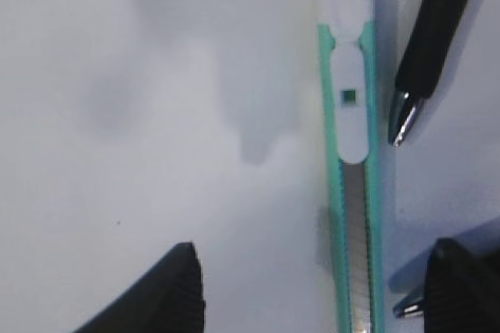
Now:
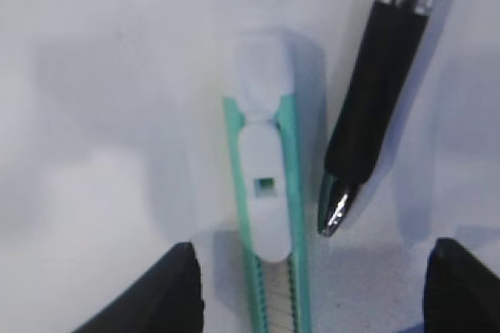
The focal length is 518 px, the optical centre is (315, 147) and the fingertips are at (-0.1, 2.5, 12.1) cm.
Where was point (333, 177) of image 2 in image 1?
[403, 94]
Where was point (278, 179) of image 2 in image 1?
[360, 91]
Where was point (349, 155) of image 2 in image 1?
[417, 74]
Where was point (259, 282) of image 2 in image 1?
[340, 182]
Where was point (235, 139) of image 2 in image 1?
[327, 59]
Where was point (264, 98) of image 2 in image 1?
[351, 24]
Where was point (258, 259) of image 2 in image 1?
[340, 161]
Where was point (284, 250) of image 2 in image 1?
[362, 153]
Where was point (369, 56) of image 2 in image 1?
out of view
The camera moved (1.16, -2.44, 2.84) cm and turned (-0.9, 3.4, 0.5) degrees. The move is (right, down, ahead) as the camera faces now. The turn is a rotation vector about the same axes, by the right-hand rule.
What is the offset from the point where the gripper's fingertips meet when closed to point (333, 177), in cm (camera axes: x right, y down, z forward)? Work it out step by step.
Match in image 1: (403, 94)
Lens distortion: small
With the camera's turn undone = (403, 94) rotated by (0.9, -3.4, -0.5) degrees = (371, 86)
Parallax in y = 86 − 177 = -91 px
Pixels from centre = 86 − 147 = -61 px
Depth = (focal length × move down − pixels from centre × move ahead) ÷ parallax = (518 × (-2.44) − (-61) × 2.84) ÷ (-91) = (-1263.92 − (-173.24)) ÷ (-91) = -1090.68 ÷ (-91) = 12.0 cm
Right of the camera = (x − centre x) × depth ÷ focal length = (333 − 315) × 12.0 ÷ 518 = 0.4 cm
Down from the camera = (y − centre y) × depth ÷ focal length = (177 − 147) × 12.0 ÷ 518 = 0.7 cm
From the fingertips = (right, down, depth) − fingertips = (0.4, 0.7, 12.0) − (-0.1, 2.5, 12.1) = (0.5, -1.8, -0.1) cm
Is that point where the fingertips would close? maybe
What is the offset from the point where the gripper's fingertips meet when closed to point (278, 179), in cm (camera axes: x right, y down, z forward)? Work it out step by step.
Match in image 1: (360, 91)
Lens distortion: small
With the camera's turn undone = (360, 91) rotated by (0.9, -3.4, -0.5) degrees = (329, 83)
Parallax in y = 83 − 179 = -96 px
Pixels from centre = 83 − 147 = -64 px
Depth = (focal length × move down − pixels from centre × move ahead) ÷ parallax = (518 × (-2.44) − (-64) × 2.84) ÷ (-96) = (-1263.92 − (-181.76)) ÷ (-96) = -1082.16 ÷ (-96) = 11.3 cm
Right of the camera = (x − centre x) × depth ÷ focal length = (278 − 315) × 11.3 ÷ 518 = -0.8 cm
Down from the camera = (y − centre y) × depth ÷ focal length = (179 − 147) × 11.3 ÷ 518 = 0.7 cm
From the fingertips = (right, down, depth) − fingertips = (-0.8, 0.7, 11.3) − (-0.1, 2.5, 12.1) = (-0.7, -1.8, -0.8) cm
Is that point where the fingertips would close? no
